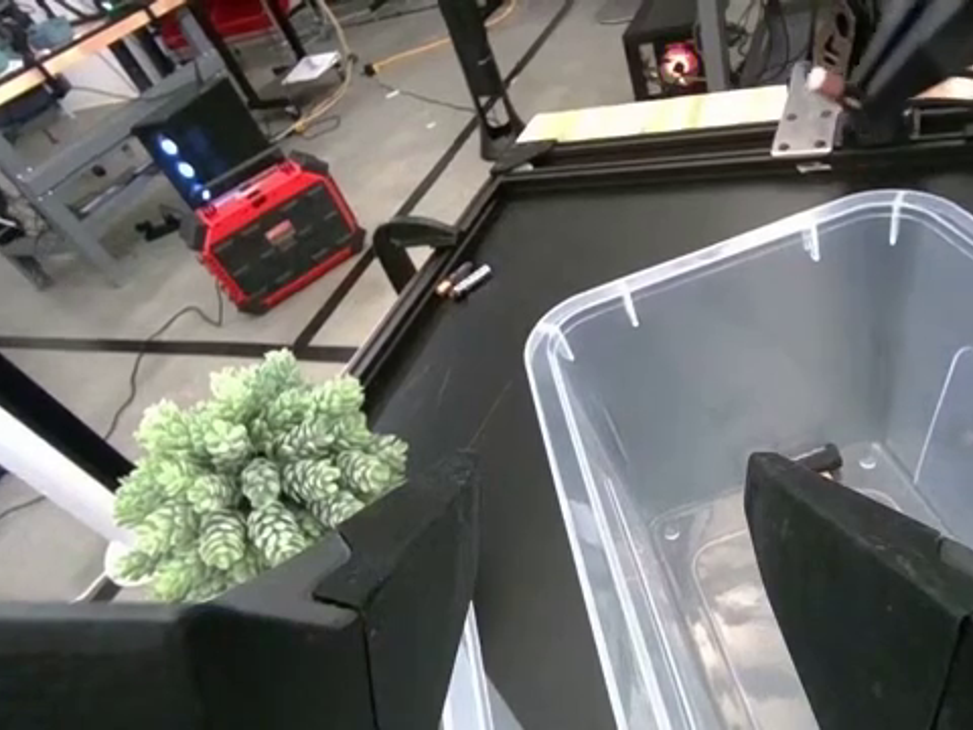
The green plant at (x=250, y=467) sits 27.5 centimeters from the gripper's fingertips.
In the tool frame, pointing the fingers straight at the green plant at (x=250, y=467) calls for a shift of 16.5 centimeters left and 10.2 centimeters down.
